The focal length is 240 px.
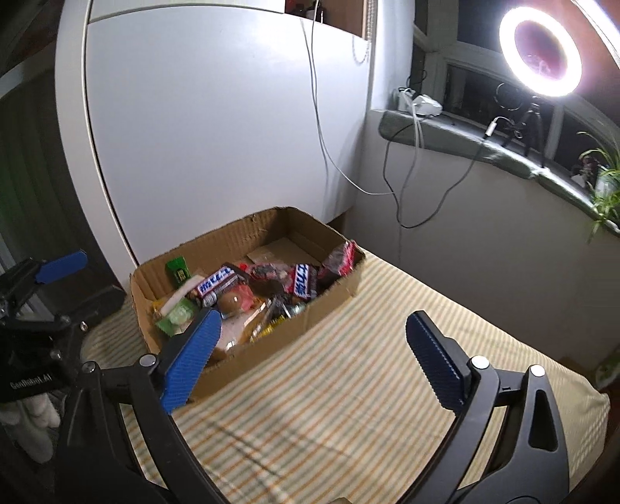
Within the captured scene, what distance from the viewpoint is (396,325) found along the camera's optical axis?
27.8 centimetres

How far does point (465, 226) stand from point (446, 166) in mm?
168

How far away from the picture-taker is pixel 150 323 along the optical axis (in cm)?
21.8

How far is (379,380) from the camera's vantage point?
22.2cm

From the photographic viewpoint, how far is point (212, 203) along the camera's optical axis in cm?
36.7

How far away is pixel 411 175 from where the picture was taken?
22.97 inches

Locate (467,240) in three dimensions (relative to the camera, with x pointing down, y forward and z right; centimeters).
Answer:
(-1.4, 54.8, 42.0)

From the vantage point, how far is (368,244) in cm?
79.0

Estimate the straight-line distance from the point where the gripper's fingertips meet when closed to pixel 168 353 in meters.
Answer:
0.080

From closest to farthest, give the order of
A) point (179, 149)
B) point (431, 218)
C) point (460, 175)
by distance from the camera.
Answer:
point (179, 149), point (460, 175), point (431, 218)

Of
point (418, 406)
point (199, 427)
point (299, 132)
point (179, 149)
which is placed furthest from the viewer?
point (299, 132)

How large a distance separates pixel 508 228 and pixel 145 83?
0.762 meters

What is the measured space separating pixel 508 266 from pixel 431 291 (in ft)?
1.278

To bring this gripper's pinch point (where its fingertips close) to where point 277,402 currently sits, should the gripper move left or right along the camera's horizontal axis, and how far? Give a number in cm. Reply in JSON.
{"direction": "left", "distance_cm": 3.5}

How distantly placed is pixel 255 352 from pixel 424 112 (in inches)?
26.54

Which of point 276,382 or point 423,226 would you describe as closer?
point 276,382

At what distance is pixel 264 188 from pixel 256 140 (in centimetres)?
10.0

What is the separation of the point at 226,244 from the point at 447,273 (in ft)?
2.015

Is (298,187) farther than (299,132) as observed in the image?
Yes

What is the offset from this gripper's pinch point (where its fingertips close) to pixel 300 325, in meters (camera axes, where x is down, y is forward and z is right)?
(0.048, 0.112, -0.013)

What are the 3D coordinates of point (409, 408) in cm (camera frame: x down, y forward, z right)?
(17.1, 19.3, 10.3)

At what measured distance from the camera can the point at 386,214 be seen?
2.269 ft

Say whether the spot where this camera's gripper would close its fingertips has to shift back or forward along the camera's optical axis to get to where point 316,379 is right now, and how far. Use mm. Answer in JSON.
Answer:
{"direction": "forward", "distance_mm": 95}

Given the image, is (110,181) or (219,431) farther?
(110,181)

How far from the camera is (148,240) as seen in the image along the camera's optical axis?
29.7 cm

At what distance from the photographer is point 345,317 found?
28.9 centimetres

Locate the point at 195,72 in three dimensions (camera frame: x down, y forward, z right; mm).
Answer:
(-232, 230, -156)
